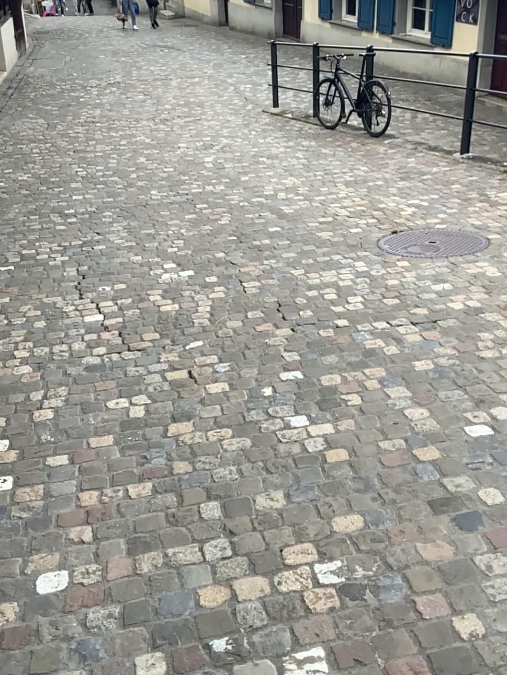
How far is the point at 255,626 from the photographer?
2169 millimetres

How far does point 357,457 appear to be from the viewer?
2942 mm

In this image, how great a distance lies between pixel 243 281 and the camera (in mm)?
4809

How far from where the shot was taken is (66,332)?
167 inches

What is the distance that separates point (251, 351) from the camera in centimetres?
391

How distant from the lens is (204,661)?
2.07 metres

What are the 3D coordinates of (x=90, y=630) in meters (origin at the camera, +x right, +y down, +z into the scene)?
(-0.42, 0.75, 2.21)

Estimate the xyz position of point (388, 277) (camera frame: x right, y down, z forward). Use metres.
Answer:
(0.78, -0.35, 4.77)

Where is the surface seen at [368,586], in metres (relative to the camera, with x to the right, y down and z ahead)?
(0.31, 0.67, 2.27)

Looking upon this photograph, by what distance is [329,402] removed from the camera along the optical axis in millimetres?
3369

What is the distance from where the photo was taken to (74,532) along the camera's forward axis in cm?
264

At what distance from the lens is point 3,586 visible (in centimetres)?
241

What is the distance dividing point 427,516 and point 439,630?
50 centimetres
